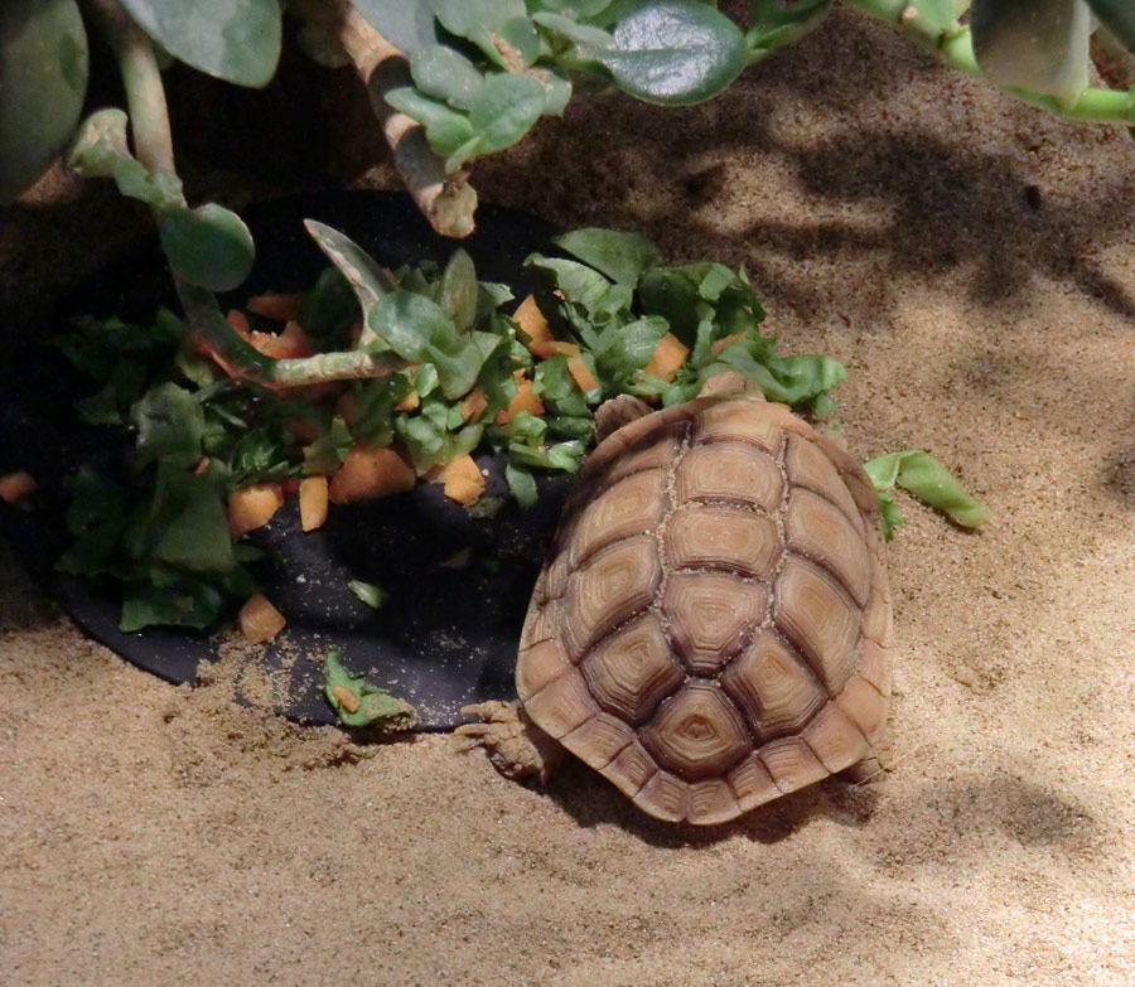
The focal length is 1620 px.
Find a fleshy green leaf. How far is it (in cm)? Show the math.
Location: (927, 484)
Opposite edges: (875, 458), (988, 517)
Apparent size = √((988 − 875)² + (517 − 458)²) = 127 px
Actual size ≈ 4.1 cm
Distance = focal length × actual size ÷ apparent size = 1620 × 4.1 ÷ 127 = 52.3 cm
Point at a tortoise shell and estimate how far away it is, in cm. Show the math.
Location: (713, 610)
Opposite edges: (675, 818), (750, 398)
Apparent size = √((750 − 675)² + (818 − 398)²) = 427 px
Actual size ≈ 12.8 cm
Distance = focal length × actual size ÷ apparent size = 1620 × 12.8 ÷ 427 = 48.6 cm
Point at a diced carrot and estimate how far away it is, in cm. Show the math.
Location: (371, 475)
Opposite edges: (328, 488), (413, 467)
Apparent size = √((413 − 328)² + (488 − 467)²) = 88 px
Actual size ≈ 2.7 cm
Distance = focal length × actual size ÷ apparent size = 1620 × 2.7 ÷ 88 = 49.7 cm
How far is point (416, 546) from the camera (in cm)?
50.8
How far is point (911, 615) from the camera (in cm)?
51.9
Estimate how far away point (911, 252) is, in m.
0.576
